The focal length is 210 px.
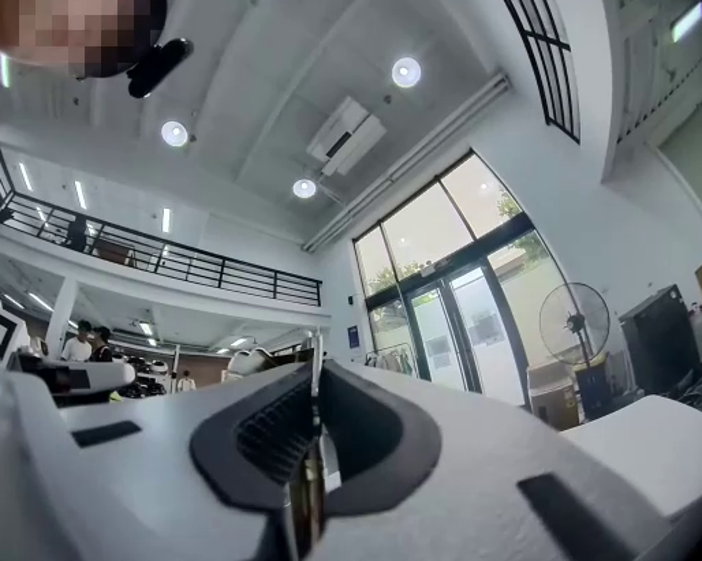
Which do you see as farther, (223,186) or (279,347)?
(279,347)

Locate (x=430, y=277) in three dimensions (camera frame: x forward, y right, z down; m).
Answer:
(3.700, 1.460, -0.036)

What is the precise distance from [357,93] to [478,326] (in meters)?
4.883

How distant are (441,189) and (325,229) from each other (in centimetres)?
294.3

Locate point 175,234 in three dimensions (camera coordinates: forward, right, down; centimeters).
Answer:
(443.7, -493.1, -123.7)

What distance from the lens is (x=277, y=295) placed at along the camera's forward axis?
4.654 meters

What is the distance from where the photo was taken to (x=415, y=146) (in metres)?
3.482

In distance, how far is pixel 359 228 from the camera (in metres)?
5.086

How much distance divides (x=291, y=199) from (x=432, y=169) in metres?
3.838

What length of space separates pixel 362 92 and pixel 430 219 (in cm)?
299.2

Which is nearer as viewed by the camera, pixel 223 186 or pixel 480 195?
pixel 480 195

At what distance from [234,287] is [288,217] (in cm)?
281.5

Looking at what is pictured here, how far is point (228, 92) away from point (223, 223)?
3.031m

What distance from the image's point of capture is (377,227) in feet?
16.233

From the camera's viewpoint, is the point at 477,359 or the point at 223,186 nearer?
the point at 477,359

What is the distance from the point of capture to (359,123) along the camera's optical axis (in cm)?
327.5

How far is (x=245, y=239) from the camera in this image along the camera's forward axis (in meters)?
4.568

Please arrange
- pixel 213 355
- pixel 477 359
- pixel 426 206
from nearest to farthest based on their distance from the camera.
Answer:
1. pixel 477 359
2. pixel 426 206
3. pixel 213 355

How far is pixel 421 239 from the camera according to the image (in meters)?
4.030

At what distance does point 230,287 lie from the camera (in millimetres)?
3880

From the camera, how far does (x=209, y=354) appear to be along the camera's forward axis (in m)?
6.352

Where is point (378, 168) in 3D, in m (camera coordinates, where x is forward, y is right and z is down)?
(4.627, 0.749, -2.729)

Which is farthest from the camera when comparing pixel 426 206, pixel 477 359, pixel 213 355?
pixel 213 355
